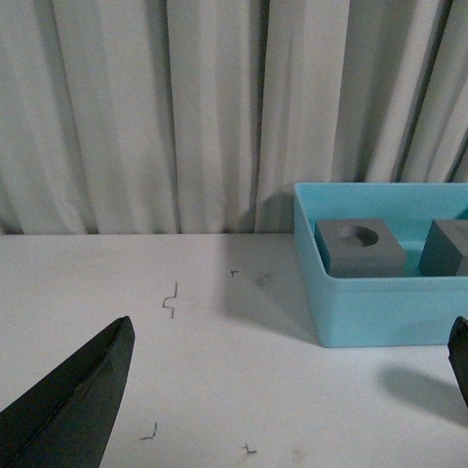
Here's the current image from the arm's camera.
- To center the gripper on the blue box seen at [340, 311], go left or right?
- right
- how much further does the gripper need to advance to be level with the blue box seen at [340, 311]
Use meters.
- 0.234 m
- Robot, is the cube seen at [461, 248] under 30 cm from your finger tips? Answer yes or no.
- no
